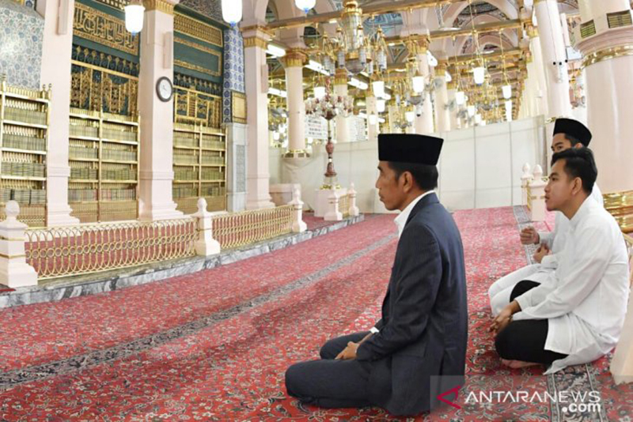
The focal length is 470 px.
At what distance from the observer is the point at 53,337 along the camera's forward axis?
291 centimetres

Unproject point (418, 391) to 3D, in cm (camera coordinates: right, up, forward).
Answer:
(32, -57, 147)

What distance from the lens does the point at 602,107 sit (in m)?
3.23

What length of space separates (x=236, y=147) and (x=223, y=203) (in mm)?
1323

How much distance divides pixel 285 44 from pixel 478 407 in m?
12.2

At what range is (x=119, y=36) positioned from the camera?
823 cm

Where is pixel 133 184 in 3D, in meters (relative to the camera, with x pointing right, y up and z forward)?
(-3.28, 0.47, 8.33)

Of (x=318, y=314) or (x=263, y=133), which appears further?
(x=263, y=133)

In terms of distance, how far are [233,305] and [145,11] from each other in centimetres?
661

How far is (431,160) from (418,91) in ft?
29.2

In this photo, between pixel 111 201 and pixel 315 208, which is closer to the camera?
pixel 111 201

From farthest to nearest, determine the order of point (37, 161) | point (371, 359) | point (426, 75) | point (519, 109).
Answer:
point (519, 109), point (426, 75), point (37, 161), point (371, 359)

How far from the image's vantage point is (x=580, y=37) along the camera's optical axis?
3330mm

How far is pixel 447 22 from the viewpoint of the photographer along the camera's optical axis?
15.4m

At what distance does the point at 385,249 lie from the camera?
6.39 m

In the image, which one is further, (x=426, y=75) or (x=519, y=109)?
(x=519, y=109)

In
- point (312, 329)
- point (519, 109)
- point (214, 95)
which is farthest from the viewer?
point (519, 109)

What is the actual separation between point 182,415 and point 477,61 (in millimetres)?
10658

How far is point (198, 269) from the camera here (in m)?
5.22

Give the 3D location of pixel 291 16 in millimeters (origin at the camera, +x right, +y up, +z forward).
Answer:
(-632, 4949, 11812)

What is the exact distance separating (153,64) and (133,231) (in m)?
4.29

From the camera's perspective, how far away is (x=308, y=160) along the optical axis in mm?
12984

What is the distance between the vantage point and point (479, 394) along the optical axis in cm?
172
